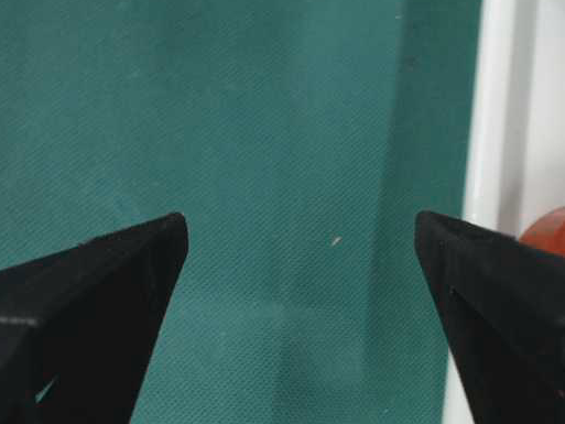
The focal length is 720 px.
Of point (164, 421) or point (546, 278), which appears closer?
point (546, 278)

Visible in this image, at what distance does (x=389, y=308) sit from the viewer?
0.246 m

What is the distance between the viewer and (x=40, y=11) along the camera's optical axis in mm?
228

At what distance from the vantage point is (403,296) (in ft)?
0.811

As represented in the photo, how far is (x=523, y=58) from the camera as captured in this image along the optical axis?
26.2 cm

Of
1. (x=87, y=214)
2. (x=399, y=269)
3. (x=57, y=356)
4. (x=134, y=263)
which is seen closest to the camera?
(x=57, y=356)

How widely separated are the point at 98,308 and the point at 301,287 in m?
0.135

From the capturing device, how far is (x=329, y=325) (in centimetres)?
24.1

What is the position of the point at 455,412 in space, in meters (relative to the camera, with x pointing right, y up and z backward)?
(0.050, -0.058, -0.207)

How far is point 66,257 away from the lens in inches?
4.67

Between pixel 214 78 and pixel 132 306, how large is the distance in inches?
4.97

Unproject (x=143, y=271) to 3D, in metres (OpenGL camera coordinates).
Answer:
(-0.025, -0.011, -0.129)

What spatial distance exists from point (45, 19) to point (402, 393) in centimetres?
17.0

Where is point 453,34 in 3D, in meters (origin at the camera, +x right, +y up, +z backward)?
(0.062, 0.065, -0.259)

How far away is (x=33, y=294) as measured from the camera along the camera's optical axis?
99 millimetres

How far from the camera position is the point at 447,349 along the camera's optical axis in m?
0.249

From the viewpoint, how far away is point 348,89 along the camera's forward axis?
249 millimetres

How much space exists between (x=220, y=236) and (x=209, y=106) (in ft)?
0.142

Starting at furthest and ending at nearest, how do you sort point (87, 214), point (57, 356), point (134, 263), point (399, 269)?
point (399, 269), point (87, 214), point (134, 263), point (57, 356)

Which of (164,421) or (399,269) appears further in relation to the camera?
(399,269)

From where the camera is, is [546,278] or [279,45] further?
[279,45]

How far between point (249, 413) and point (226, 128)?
0.093m

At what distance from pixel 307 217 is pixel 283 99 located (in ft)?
0.134
